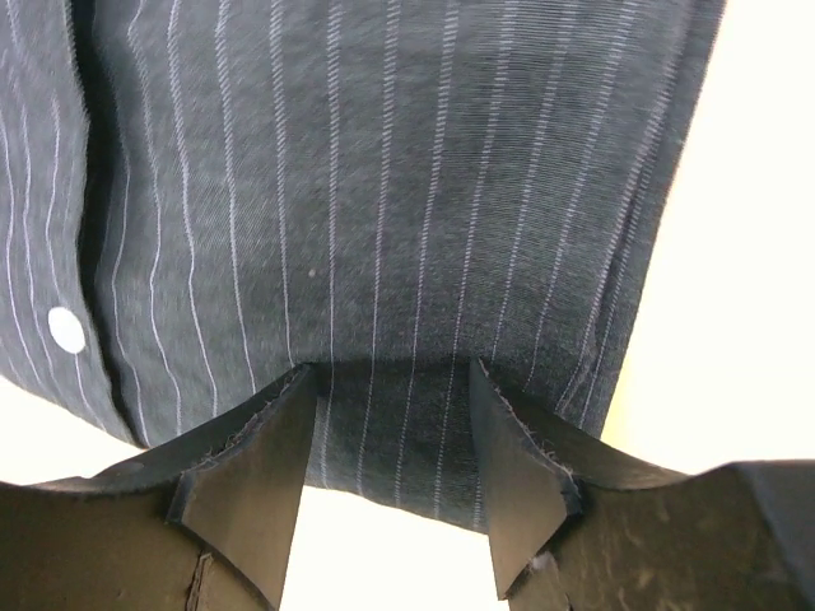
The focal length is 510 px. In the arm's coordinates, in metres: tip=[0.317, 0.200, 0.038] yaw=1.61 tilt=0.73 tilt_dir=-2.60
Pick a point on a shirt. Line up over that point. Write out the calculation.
Shirt: pixel (383, 167)
Spot straight below the gripper: (392, 374)
Gap right in the picture ~ 0.003 m
Gap up in the picture ~ 0.059 m
Picture right, in the arm's axes = (cos(yaw), sin(yaw)) = (cos(1.61), sin(1.61)) = (-0.039, 0.999)
Picture up, in the arm's axes = (-sin(yaw), cos(yaw)) = (-0.999, -0.039)
Move = gap right * picture right + gap up * picture up = 0.003 * (-0.039, 0.999) + 0.059 * (-0.999, -0.039) = (-0.059, 0.001) m
New position = tip + move = (0.317, 0.200) + (-0.059, 0.001) = (0.258, 0.201) m
Length of the move = sqrt((-0.059)**2 + 0.001**2) = 0.059 m
Lined up before moving (within 0.02 m)? 0.059 >= 0.02, so no
